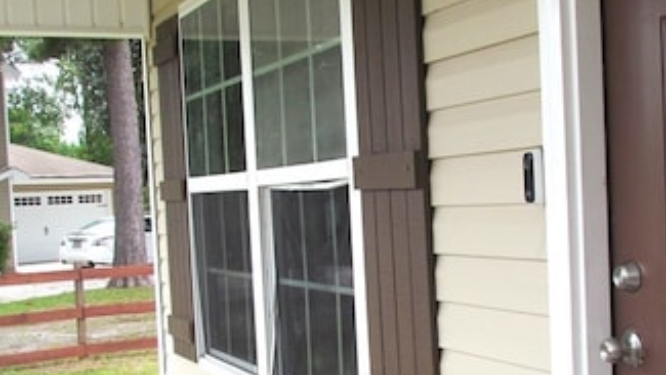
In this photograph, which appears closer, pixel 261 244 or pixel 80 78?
pixel 261 244

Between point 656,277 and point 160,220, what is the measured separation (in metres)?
3.18

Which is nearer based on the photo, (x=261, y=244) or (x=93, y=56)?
(x=261, y=244)

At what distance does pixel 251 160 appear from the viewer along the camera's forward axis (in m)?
3.33

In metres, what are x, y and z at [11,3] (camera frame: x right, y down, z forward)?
(-1.36, -0.78, 4.26)

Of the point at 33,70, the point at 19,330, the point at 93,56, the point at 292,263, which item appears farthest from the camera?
the point at 33,70

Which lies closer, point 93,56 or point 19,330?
point 19,330

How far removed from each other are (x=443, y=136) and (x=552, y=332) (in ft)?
1.92

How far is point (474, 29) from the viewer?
209 cm

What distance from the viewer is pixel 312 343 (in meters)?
3.02

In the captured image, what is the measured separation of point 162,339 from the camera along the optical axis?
15.5 feet

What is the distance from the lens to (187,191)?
404 cm

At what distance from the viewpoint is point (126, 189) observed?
13.2 metres

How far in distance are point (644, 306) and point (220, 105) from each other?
2231 mm

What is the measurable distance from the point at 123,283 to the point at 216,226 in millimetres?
10490

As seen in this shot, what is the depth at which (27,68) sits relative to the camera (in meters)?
26.8

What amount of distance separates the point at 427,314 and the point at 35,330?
9.21 metres

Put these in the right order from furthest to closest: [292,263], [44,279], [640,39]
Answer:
[44,279] → [292,263] → [640,39]

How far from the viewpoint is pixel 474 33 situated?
209cm

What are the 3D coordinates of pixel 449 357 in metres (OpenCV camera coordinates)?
(0.27, 0.40, 2.23)

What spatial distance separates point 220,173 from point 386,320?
4.50 ft

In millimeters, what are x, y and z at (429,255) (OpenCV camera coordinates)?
(228, 160, 2270)

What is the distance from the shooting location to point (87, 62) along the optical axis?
19.3 m
